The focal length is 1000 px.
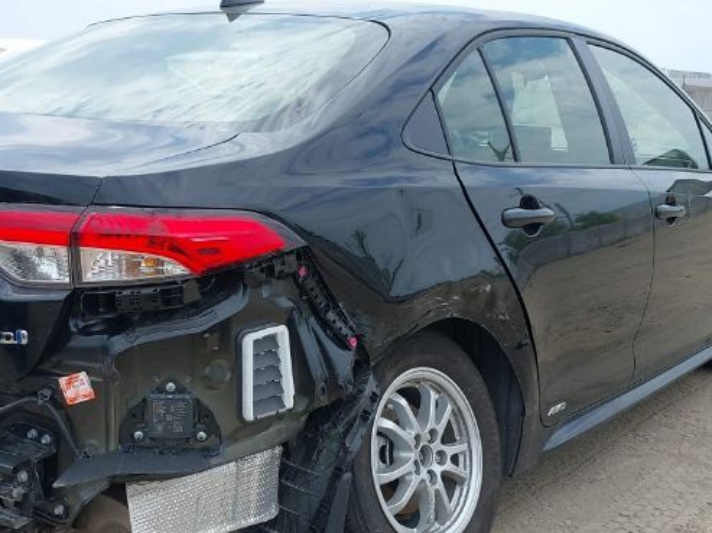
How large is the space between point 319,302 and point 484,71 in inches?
49.2

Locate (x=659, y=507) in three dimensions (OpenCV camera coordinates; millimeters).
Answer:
(1160, 925, 3845)

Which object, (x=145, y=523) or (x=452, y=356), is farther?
(x=452, y=356)

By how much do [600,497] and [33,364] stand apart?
246 centimetres

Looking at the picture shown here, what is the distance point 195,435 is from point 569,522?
6.08 ft

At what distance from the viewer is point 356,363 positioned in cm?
273

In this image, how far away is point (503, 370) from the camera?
3371mm

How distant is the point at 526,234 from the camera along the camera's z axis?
330 centimetres

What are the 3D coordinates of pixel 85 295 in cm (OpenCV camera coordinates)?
(-62, 7, 226)

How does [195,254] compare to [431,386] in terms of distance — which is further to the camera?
[431,386]

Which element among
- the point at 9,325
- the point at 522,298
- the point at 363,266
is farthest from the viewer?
the point at 522,298

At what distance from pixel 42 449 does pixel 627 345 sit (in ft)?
8.29

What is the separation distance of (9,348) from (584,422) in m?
2.34

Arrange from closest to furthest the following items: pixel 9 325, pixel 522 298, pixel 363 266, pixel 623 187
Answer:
1. pixel 9 325
2. pixel 363 266
3. pixel 522 298
4. pixel 623 187

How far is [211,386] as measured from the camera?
236 cm

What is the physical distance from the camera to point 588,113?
3951 millimetres

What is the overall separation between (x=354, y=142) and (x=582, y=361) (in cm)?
143

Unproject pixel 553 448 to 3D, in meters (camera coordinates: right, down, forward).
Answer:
(0.72, 0.66, 3.65)

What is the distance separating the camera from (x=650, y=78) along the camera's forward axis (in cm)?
457

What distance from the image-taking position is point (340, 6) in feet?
11.8

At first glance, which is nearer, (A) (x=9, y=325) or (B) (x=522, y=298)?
(A) (x=9, y=325)

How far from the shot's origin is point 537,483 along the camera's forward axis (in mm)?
4029

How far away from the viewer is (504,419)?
11.3 ft
